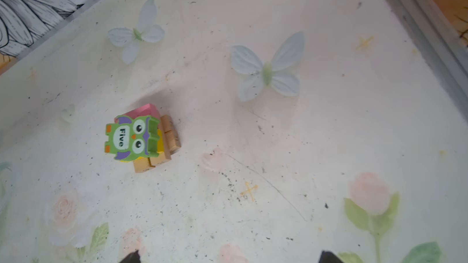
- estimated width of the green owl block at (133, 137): 6.8 centimeters
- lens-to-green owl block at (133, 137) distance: 24.3 centimeters
